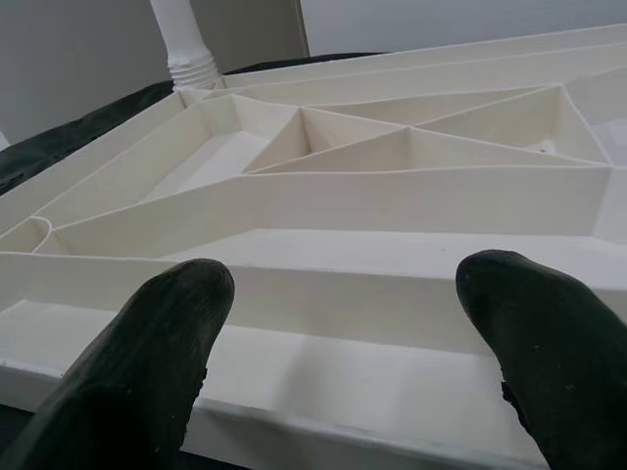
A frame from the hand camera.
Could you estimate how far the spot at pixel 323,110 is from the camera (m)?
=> ~0.258 meters
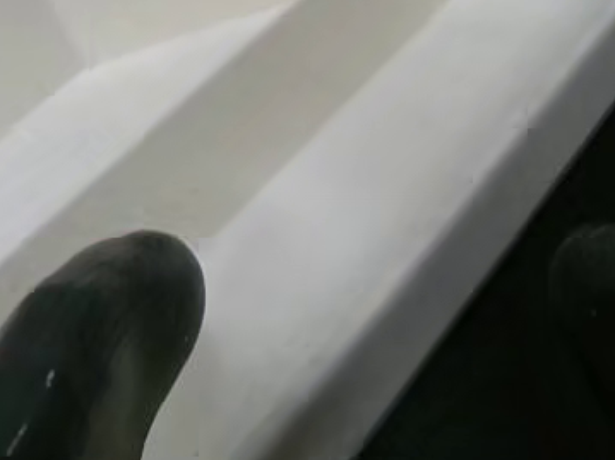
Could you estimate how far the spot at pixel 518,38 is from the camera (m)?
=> ~0.156 meters
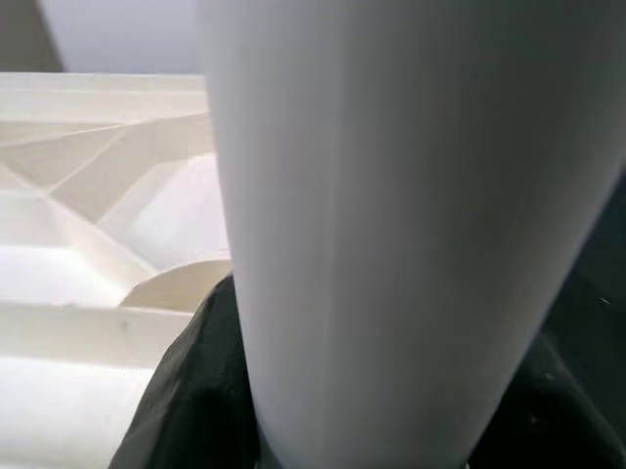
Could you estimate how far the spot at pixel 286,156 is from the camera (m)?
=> ~0.049 meters
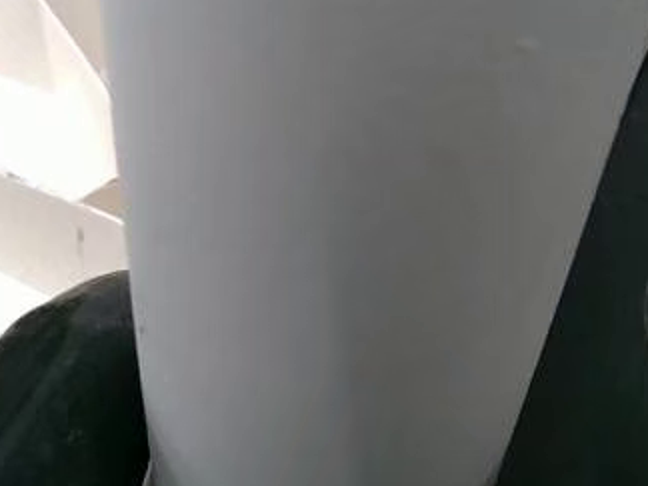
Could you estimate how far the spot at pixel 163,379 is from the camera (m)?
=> ~0.068 meters
